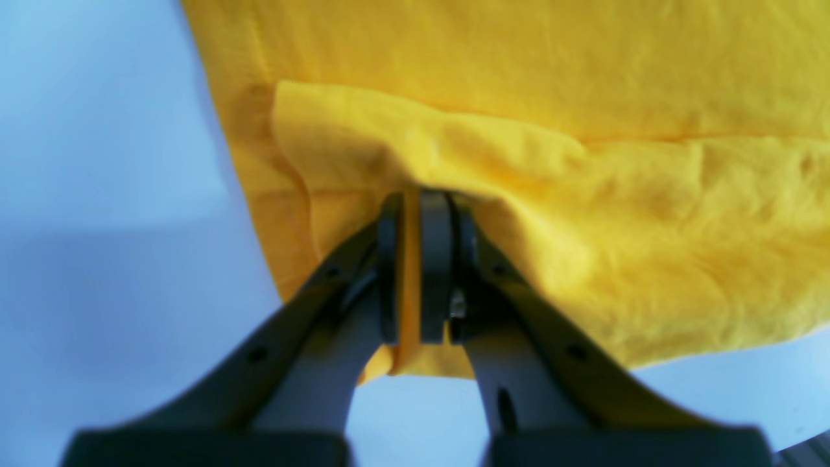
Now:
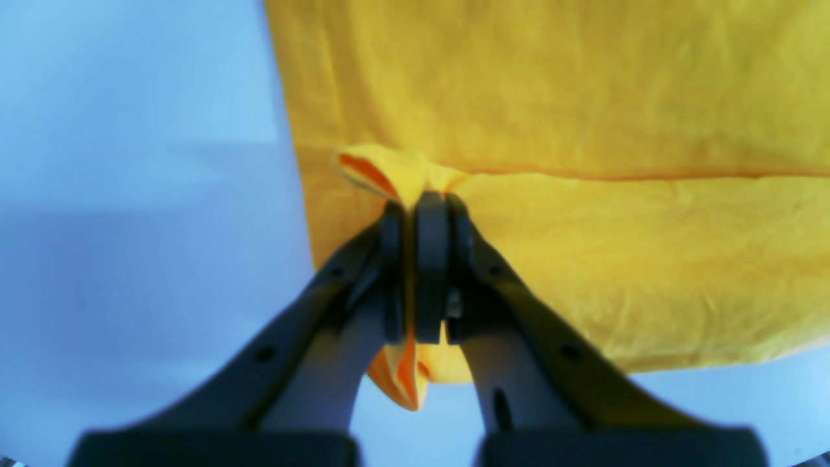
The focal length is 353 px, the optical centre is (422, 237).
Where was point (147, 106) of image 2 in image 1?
[37, 100]
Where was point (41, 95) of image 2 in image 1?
out of view
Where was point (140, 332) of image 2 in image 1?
[72, 349]
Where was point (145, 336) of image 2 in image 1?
[78, 353]
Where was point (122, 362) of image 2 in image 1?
[59, 382]
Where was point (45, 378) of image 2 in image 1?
out of view
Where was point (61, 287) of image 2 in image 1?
out of view
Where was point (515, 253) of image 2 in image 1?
hidden
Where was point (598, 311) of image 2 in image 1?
[562, 293]
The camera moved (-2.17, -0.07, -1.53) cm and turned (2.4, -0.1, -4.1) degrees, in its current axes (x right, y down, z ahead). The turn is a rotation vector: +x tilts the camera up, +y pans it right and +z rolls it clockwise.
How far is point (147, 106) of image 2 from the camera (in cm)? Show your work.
Match in image 1: (37, 100)
Lens distortion: too large to triangulate
Estimated depth ≈ 13.7 cm
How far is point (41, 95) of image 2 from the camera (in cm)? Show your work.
Match in image 1: out of view, so can't triangulate
Estimated depth ≈ 13.9 cm
